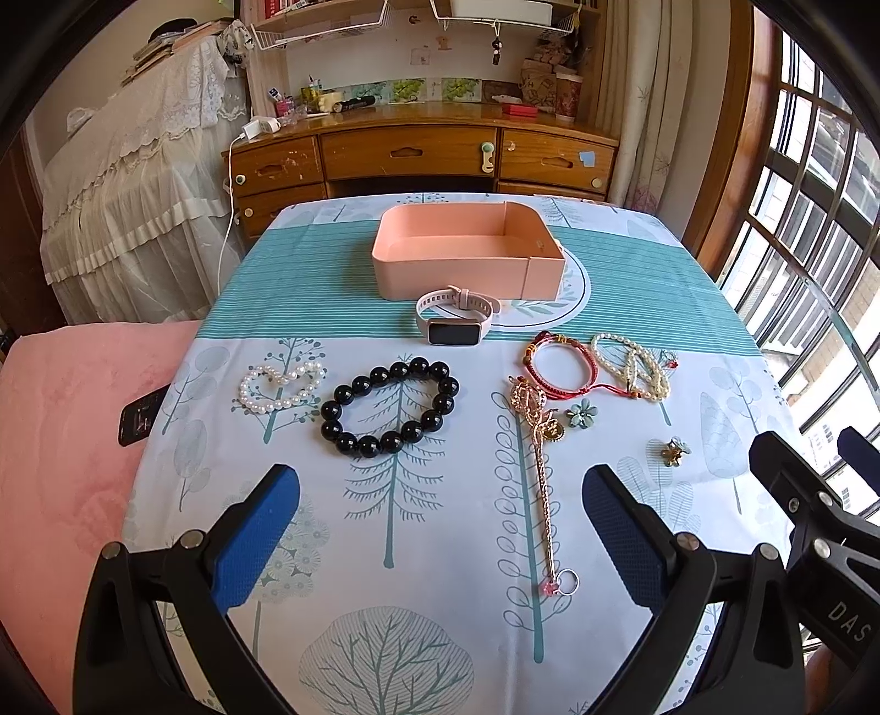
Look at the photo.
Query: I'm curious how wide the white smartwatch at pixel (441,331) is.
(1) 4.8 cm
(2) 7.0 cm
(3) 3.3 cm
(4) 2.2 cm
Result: (2) 7.0 cm
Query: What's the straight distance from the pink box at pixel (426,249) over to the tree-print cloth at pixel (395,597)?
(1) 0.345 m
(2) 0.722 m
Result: (1) 0.345 m
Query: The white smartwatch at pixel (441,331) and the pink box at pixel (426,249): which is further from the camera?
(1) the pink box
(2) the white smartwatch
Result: (1) the pink box
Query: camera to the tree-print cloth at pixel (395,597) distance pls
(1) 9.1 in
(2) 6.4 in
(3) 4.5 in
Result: (2) 6.4 in
